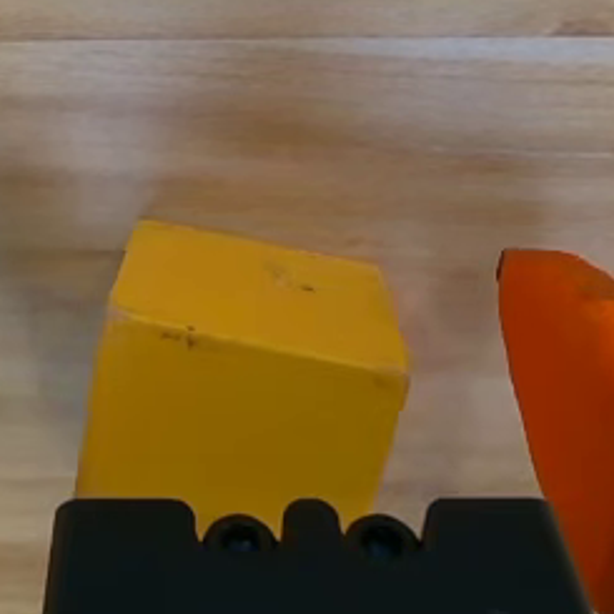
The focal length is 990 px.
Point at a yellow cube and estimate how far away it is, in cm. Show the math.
Location: (251, 384)
Endpoints: (100, 359), (394, 418)
Size in the image = sqrt((394 - 100)^2 + (418 - 359)^2) = 300 px
Actual size ≈ 3.7 cm
Distance = focal length * actual size / size in the image = 990 * 3.7 / 300 = 12.2 cm
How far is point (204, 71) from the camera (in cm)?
15.3
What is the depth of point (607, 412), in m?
0.114
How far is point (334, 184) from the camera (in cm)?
15.7
